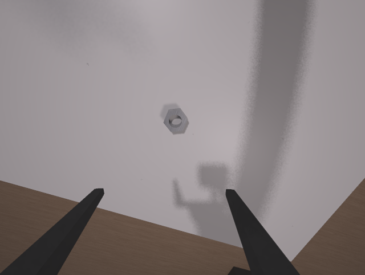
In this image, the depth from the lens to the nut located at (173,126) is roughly 311 mm.
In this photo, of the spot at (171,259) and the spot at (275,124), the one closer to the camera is the spot at (275,124).
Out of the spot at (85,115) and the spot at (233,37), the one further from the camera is the spot at (85,115).
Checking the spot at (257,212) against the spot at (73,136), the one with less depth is the spot at (73,136).
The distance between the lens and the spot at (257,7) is 259 mm.
